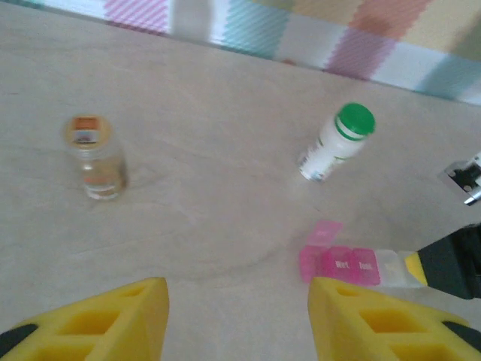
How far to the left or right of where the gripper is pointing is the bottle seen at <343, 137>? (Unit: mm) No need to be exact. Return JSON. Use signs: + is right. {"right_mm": 112}
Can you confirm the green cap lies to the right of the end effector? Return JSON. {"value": true}
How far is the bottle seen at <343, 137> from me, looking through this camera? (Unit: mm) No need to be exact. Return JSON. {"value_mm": 309}
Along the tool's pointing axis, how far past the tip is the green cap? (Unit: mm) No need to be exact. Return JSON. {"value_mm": 230}
